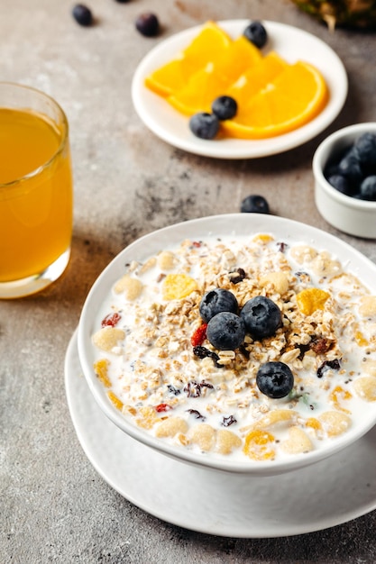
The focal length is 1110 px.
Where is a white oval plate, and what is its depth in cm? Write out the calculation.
Position in the image: (240, 148)
Edge pixels: (135, 108), (346, 76)
Size in the image = √((346 − 135)² + (108 − 76)²) = 213 px
Physical size ≈ 11.7 cm
Distance = focal length × physical size ÷ size in the image = 1110 × 11.7 ÷ 213 = 61.0 cm
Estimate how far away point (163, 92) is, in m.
0.61
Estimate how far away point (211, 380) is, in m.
0.44
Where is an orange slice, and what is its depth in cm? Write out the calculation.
Position in the image: (281, 104)
Edge pixels: (229, 135), (323, 77)
Size in the image = √((323 − 229)² + (135 − 77)²) = 110 px
Physical size ≈ 5.9 cm
Distance = focal length × physical size ÷ size in the image = 1110 × 5.9 ÷ 110 = 59.5 cm
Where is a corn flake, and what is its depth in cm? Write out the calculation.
Position in the image: (178, 286)
Edge pixels: (162, 290), (196, 282)
Size in the image = √((196 − 162)² + (290 − 282)²) = 35 px
Physical size ≈ 1.5 cm
Distance = focal length × physical size ÷ size in the image = 1110 × 1.5 ÷ 35 = 47.6 cm
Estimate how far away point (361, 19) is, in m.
0.66
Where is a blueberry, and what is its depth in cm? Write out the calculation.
Position in the image: (261, 317)
Edge pixels: (252, 297), (270, 336)
Size in the image = √((270 − 252)² + (336 − 297)²) = 43 px
Physical size ≈ 1.7 cm
Distance = focal length × physical size ÷ size in the image = 1110 × 1.7 ÷ 43 = 43.9 cm
